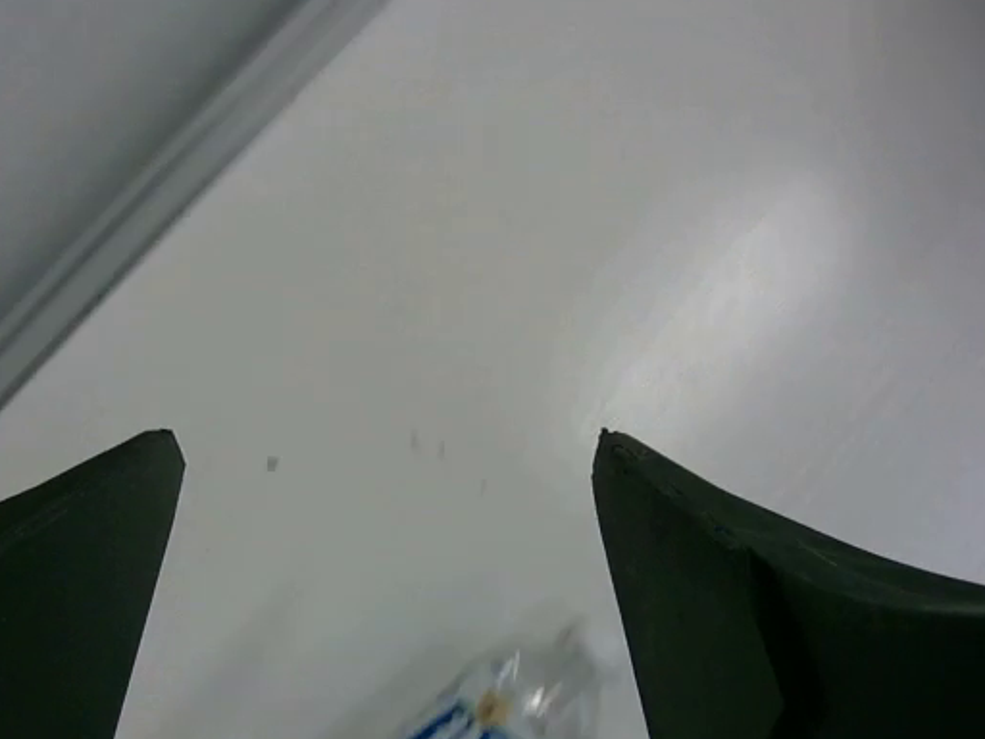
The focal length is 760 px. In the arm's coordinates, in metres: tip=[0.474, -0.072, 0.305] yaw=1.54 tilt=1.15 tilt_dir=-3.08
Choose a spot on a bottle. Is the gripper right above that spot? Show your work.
Bottle: at (506, 732)
Where the gripper would land: (502, 523)
Gap right in the image ≈ 0.004 m
Gap up in the image ≈ -0.097 m
Image right, in the arm's axes = (cos(yaw), sin(yaw)) = (cos(1.54), sin(1.54)) = (0.031, 1.000)
Image up, in the arm's axes = (-sin(yaw), cos(yaw)) = (-1.000, 0.031)
Move = gap right × image right + gap up × image up = 0.004 × (0.031, 1.000) + (-0.097) × (-1.000, 0.031) = (0.097, 0.001) m
Goal = tip + move = (0.474, -0.072) + (0.097, 0.001) = (0.571, -0.071) m
Length of the move = √(0.097² + 0.001²) = 0.097 m
Lined up (within 0.02 m)? 0.097 ≥ 0.02, so no
